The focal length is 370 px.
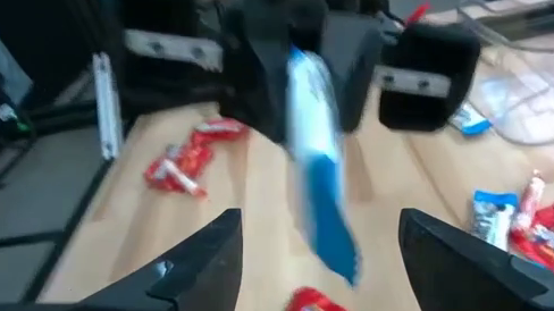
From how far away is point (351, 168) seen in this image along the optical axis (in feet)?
1.28

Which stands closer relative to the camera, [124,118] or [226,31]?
[226,31]

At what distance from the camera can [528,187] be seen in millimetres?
304

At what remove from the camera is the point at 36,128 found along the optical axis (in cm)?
62.4

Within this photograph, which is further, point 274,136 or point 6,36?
point 6,36

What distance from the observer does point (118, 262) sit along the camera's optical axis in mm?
352

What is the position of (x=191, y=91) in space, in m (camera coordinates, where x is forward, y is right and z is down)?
(0.202, -0.046, -0.034)

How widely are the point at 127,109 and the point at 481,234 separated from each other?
51.6 centimetres

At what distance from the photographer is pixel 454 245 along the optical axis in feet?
0.25

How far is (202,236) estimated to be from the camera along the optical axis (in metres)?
0.09

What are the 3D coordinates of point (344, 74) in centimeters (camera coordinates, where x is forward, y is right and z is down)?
(15.6, 2.9, -3.4)

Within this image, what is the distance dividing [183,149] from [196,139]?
2.3 cm

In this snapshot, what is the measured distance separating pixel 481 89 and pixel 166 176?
1.322 ft

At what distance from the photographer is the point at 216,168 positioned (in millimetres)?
444

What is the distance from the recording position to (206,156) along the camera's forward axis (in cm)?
46.5

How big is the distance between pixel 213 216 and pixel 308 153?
0.954 ft

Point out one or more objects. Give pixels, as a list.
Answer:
- bar (316, 179)

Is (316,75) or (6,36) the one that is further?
(6,36)
